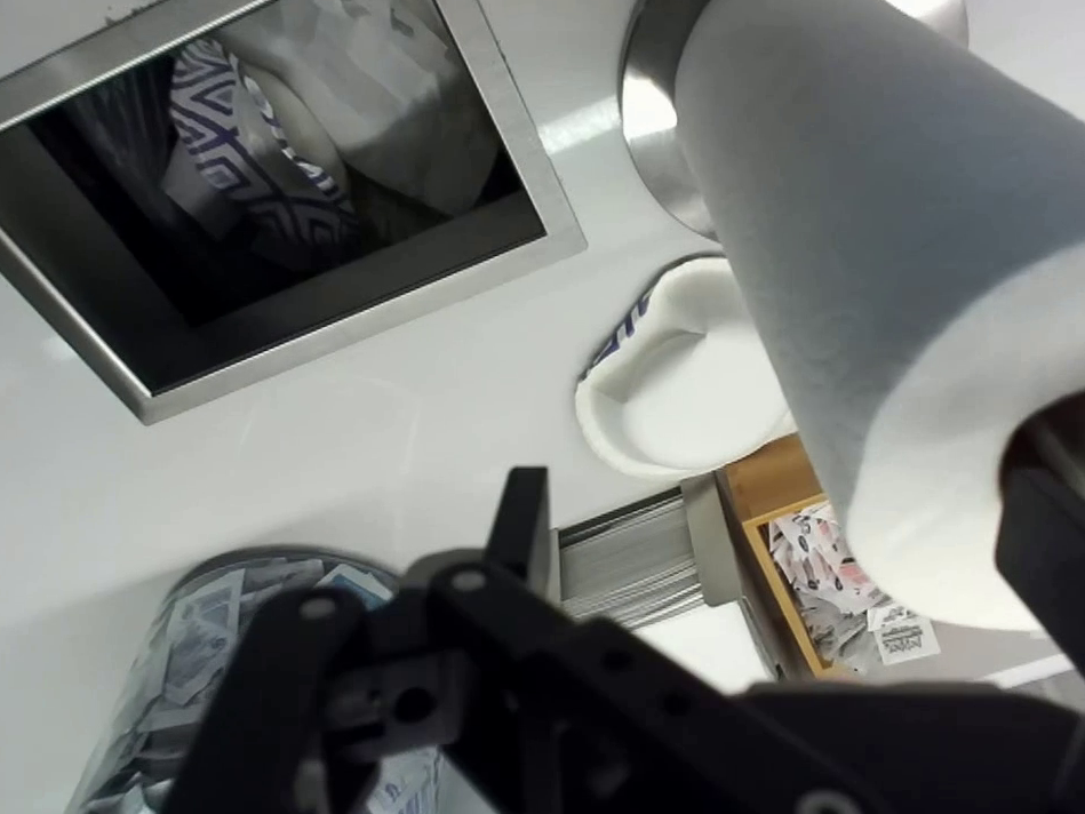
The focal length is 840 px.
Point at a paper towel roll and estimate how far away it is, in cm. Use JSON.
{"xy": [988, 270], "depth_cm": 16.1}
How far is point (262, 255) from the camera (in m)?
0.661
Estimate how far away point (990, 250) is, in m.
0.165
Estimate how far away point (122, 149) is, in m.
0.588
